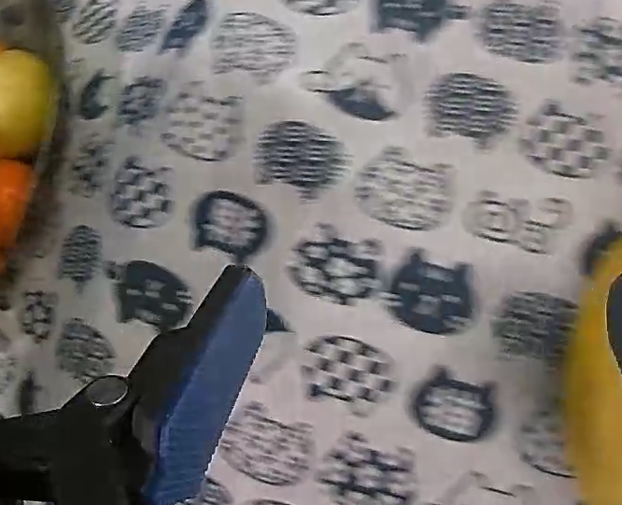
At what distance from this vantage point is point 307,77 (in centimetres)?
27.4

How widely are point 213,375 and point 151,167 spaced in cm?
19.9

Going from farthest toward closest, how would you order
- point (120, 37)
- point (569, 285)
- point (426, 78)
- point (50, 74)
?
1. point (120, 37)
2. point (50, 74)
3. point (426, 78)
4. point (569, 285)

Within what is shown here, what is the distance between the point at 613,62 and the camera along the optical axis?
23.2 cm

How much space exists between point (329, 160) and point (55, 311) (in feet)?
0.57

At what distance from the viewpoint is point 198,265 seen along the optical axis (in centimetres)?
27.3

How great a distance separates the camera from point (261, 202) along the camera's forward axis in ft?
0.89

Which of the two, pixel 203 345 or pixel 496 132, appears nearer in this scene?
pixel 203 345

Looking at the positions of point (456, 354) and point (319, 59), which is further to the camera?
point (319, 59)

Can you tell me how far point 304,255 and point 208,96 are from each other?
3.61 inches

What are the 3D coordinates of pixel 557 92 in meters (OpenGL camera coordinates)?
(0.114, 0.073, -0.242)

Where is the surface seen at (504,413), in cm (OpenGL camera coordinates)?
(8.2, -7.5, -24.0)

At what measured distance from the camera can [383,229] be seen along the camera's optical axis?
261 mm

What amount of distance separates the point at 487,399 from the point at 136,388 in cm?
19.2

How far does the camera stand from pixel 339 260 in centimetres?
26.5

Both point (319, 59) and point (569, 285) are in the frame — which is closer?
point (569, 285)

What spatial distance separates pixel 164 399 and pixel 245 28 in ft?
0.77

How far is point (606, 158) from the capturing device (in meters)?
0.24

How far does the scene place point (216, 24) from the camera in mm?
279

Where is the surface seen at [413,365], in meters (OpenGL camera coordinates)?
(0.044, -0.051, -0.253)

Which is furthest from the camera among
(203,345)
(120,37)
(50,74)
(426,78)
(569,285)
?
(120,37)

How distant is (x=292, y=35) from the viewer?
0.28 meters

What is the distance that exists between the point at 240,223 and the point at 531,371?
0.15m
